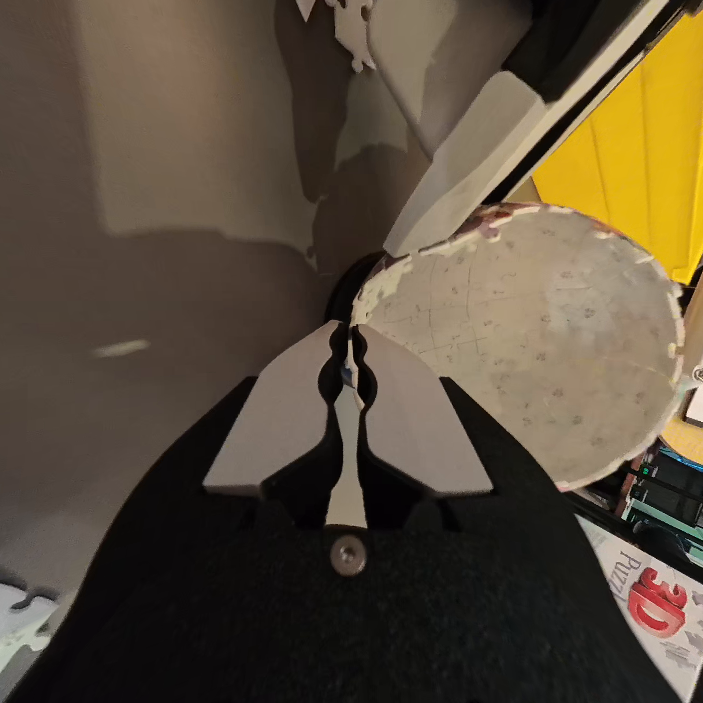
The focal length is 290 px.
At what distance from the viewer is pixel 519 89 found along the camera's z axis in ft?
0.215

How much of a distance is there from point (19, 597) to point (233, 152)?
0.623ft

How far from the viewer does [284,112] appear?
12.7cm

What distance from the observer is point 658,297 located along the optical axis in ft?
0.346

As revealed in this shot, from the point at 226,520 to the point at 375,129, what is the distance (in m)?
0.184

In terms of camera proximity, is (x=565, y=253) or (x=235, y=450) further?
(x=565, y=253)

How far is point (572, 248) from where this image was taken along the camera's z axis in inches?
4.43

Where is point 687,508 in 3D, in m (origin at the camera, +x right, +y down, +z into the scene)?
(1.853, 0.865, 1.627)

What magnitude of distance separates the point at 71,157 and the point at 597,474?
211mm

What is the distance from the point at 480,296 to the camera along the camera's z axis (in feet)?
0.452

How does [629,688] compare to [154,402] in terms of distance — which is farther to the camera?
[154,402]

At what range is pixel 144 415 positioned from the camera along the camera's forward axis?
0.404ft

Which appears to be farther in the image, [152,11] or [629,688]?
[152,11]

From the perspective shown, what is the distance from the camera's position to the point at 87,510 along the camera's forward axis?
119mm

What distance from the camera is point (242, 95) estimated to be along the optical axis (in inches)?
4.59

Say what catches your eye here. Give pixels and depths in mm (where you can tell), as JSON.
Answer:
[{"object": "printed box", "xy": [665, 608], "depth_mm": 270}, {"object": "black ring stand", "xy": [338, 296]}]

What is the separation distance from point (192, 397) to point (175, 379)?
0.011 metres

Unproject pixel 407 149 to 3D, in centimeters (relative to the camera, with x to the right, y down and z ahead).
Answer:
(3.2, -11.8, 17.2)
